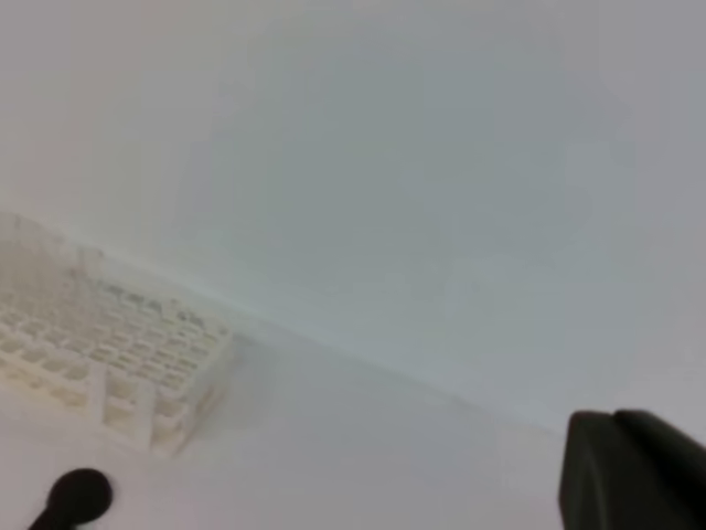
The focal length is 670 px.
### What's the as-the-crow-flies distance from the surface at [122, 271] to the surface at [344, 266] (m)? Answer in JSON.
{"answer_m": 0.24}

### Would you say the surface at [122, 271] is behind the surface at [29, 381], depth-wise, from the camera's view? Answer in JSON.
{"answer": true}

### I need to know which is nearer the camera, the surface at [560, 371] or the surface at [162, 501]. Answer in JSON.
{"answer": "surface at [162, 501]"}

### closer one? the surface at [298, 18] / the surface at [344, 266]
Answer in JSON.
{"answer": "surface at [298, 18]"}

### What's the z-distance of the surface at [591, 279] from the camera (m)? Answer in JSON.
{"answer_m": 0.57}

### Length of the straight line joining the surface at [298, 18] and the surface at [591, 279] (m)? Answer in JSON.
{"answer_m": 0.32}

